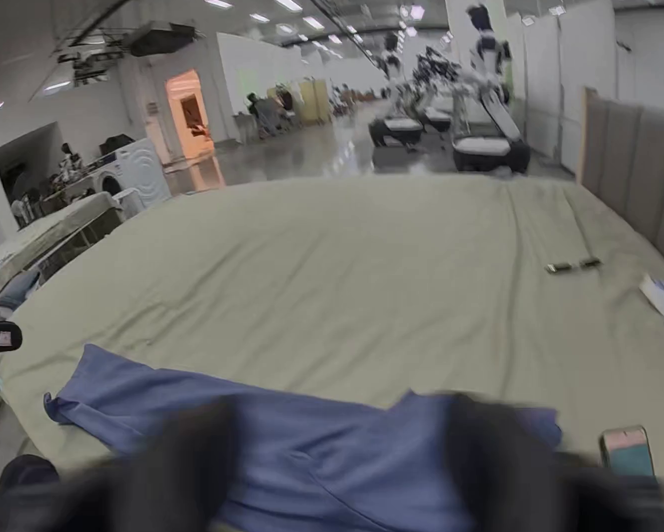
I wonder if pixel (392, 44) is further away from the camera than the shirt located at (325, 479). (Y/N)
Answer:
Y
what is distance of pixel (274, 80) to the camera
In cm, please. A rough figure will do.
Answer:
726 cm or so.
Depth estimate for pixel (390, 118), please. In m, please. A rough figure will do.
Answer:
Somewhere near 3.54 m.
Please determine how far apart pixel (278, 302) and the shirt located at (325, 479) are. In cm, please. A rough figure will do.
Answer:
About 31 cm, straight-line.
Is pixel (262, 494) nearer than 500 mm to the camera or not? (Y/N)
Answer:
Y
